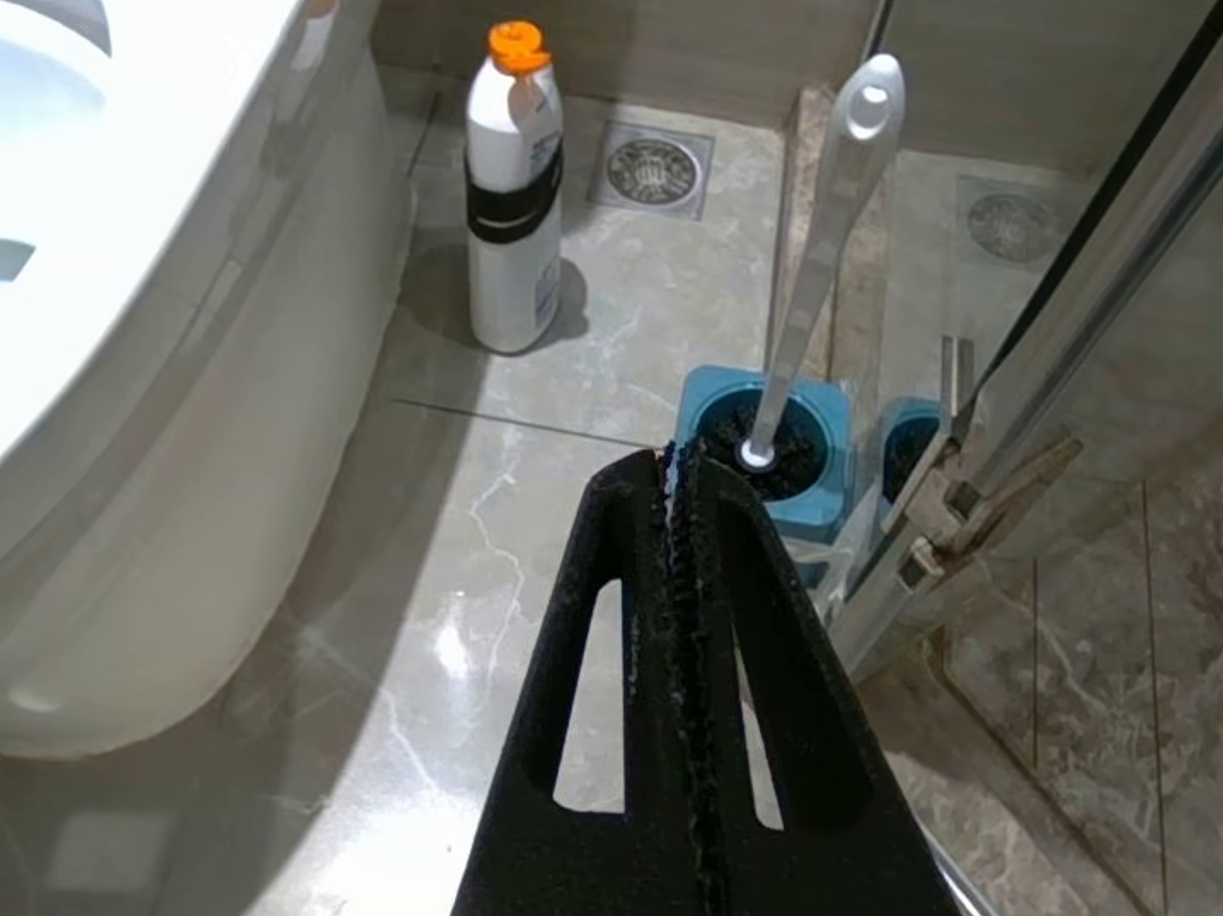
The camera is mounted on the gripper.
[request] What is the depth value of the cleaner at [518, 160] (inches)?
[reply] 26.8 inches
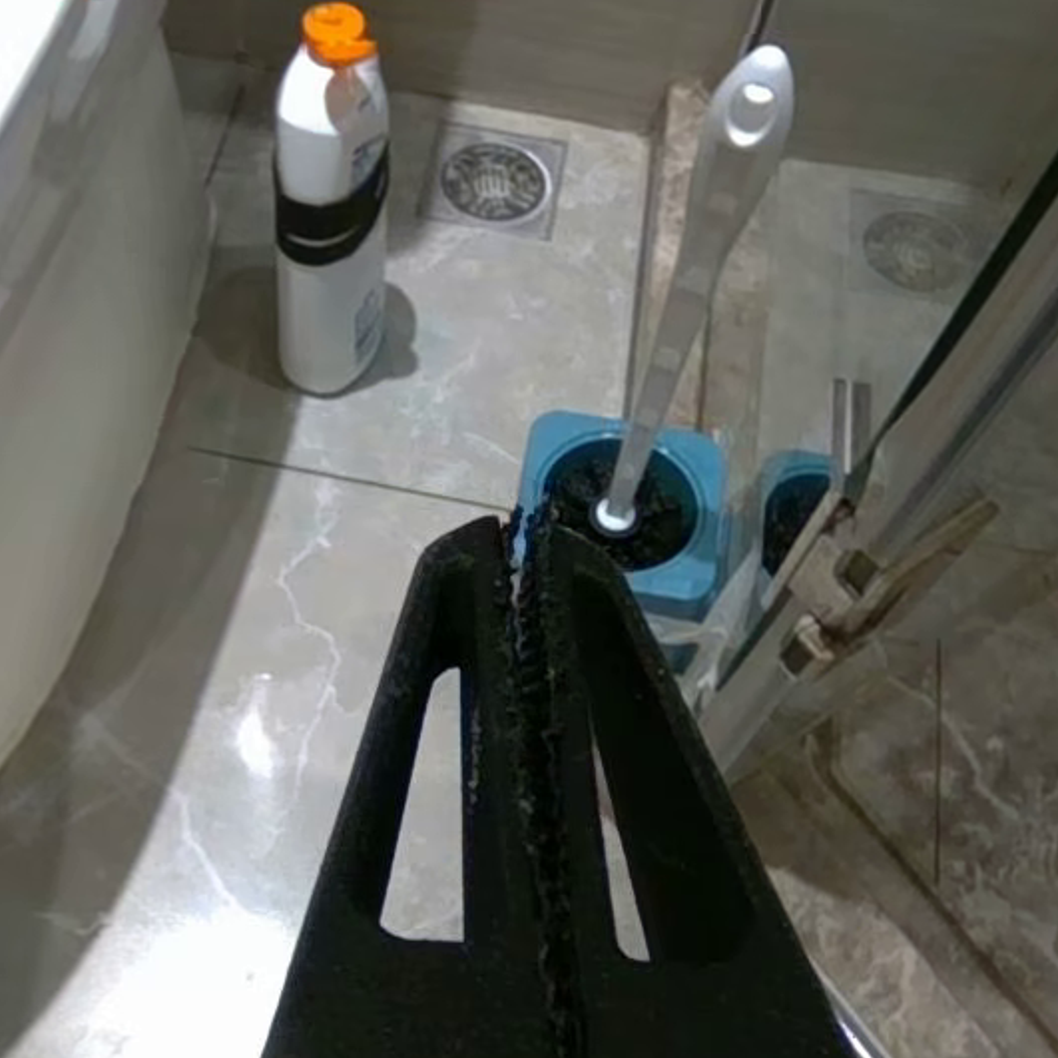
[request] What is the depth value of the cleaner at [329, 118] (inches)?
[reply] 25.7 inches
